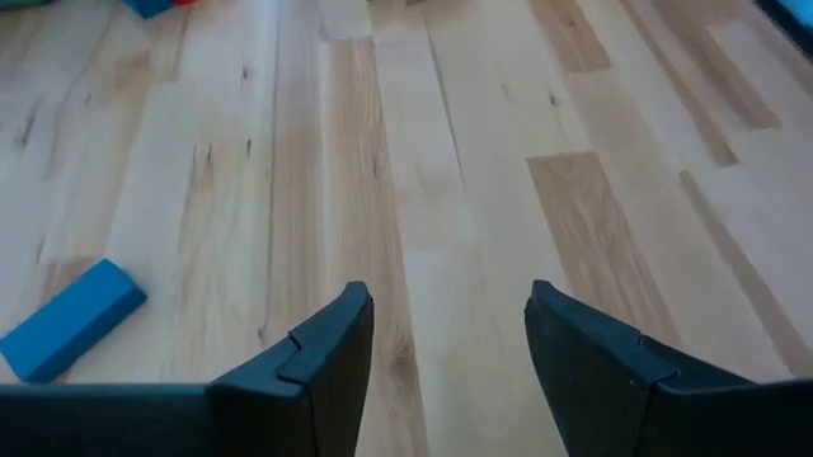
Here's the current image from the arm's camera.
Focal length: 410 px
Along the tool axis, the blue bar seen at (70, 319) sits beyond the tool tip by 8.2 centimetres.
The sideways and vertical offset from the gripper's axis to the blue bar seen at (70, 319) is 18.3 centimetres to the left and 5.7 centimetres down.
